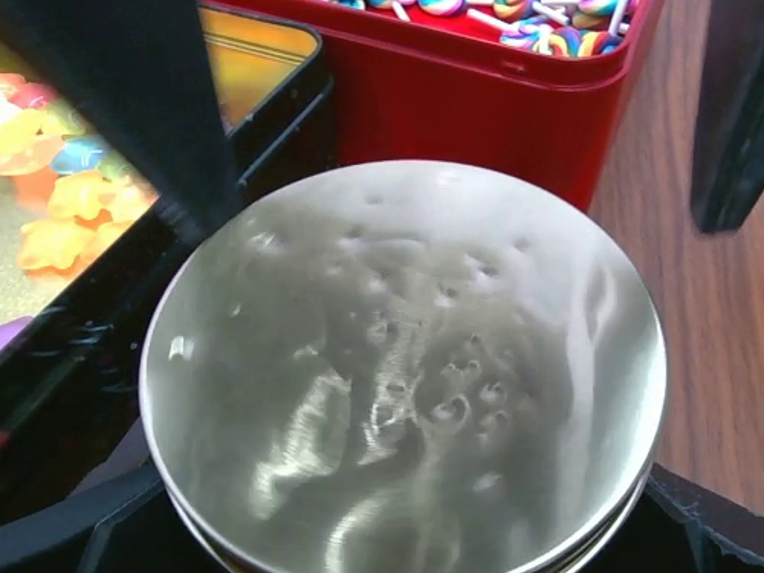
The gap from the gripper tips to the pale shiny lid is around 2.5 in.
